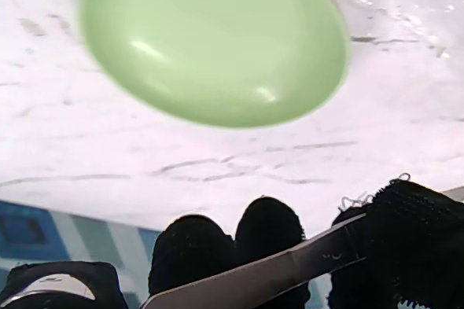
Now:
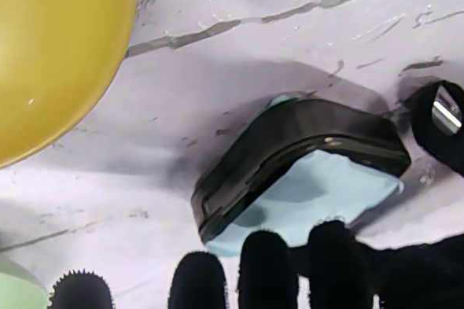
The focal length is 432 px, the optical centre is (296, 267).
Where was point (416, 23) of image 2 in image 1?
out of view
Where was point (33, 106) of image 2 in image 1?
out of view
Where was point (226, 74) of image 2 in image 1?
out of view
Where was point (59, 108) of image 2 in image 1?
out of view
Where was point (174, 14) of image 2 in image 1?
out of view
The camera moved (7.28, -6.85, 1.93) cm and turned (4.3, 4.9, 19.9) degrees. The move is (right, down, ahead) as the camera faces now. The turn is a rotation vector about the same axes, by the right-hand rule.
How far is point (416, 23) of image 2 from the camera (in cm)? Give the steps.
Same point in image 1: out of view, so can't triangulate
Estimated depth ≈ 12.0 cm
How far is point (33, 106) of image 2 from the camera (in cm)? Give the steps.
Same point in image 1: out of view, so can't triangulate
Estimated depth ≈ 8.7 cm
